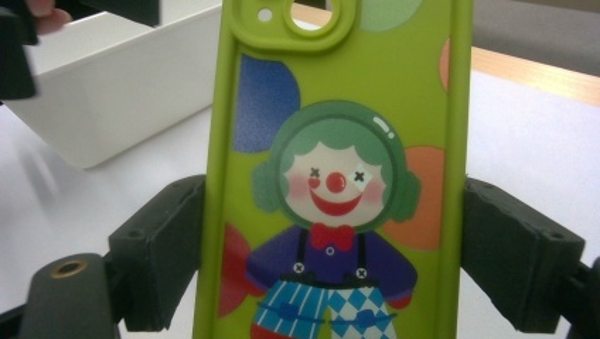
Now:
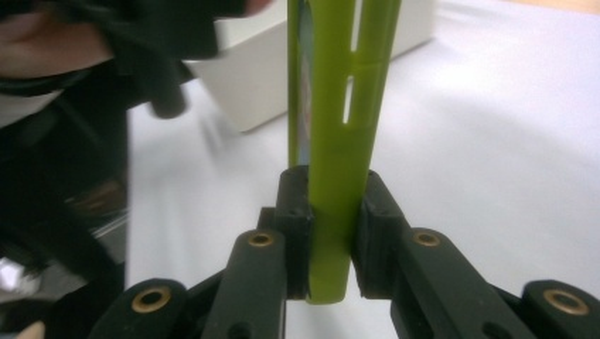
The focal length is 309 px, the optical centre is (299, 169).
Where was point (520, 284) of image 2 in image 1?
hidden
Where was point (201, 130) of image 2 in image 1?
[25, 170]
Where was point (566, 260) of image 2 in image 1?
hidden
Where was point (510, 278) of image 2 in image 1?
hidden
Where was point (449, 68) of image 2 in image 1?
hidden
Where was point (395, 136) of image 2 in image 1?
hidden
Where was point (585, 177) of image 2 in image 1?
hidden
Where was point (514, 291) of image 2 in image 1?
hidden
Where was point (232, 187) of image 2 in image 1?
[75, 240]
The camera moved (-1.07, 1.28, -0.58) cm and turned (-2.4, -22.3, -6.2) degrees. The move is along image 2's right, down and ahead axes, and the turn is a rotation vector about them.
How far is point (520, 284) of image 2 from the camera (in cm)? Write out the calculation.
In image 1: hidden, so can't triangulate
Estimated depth ≈ 16.3 cm
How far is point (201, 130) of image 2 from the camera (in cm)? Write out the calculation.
In image 1: (25, 170)
Lens distortion: small
Without the rotation = (25, 170) rotated by (2.4, 22.3, 6.2) degrees = (192, 140)
Parallax in y = 140 − 130 = 10 px
Pixels from centre = 140 − 169 = -29 px
Depth = (focal length × move down − pixels from centre × move ahead) ÷ parallax = (309 × 1.28 − (-29) × (-0.58)) ÷ 10 = (395.52 − 16.82) ÷ 10 = 378.7 ÷ 10 = 37.9 cm
